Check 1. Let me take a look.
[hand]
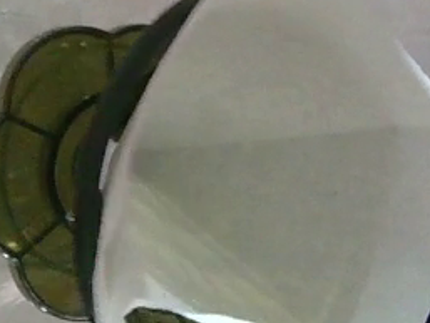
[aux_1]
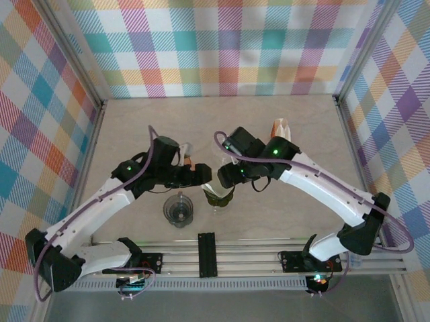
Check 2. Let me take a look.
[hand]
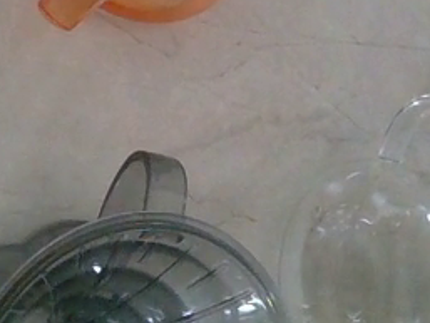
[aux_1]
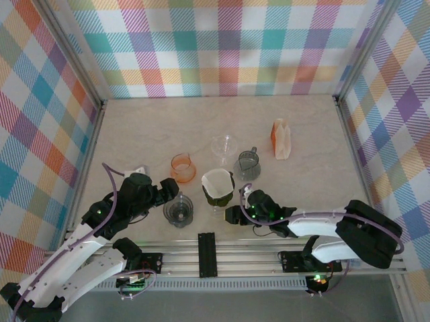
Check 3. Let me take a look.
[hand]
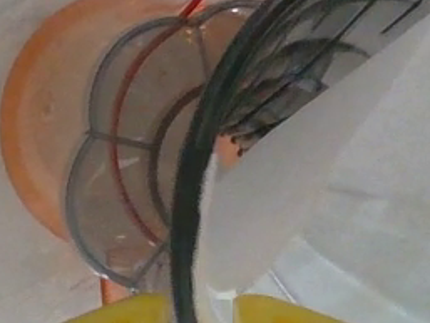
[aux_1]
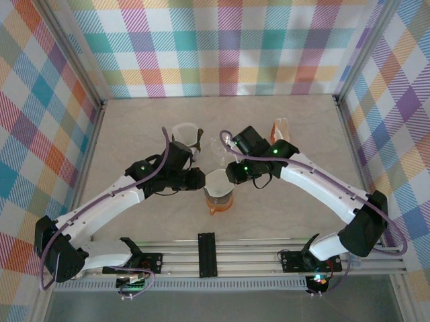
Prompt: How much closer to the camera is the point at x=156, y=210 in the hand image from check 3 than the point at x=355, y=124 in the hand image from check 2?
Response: 16.0 cm

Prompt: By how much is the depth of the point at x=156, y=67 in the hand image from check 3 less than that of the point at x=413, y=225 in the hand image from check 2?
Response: 17.4 cm

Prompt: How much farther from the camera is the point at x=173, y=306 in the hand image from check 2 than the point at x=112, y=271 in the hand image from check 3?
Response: 4.7 cm

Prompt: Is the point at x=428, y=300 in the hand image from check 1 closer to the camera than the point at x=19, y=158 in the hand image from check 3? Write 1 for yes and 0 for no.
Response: 1

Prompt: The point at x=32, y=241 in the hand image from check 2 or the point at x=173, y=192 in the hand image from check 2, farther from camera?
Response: The point at x=32, y=241 in the hand image from check 2

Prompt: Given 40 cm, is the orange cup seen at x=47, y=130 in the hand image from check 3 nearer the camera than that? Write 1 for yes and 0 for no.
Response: 1

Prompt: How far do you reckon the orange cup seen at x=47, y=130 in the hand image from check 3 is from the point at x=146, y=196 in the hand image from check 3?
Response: 8.7 cm

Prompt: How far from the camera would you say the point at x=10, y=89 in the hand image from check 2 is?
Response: 25.0 cm

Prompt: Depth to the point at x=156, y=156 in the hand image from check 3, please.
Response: 17.9 cm

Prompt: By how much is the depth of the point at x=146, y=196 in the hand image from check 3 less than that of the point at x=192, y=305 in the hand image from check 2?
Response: 4.1 cm

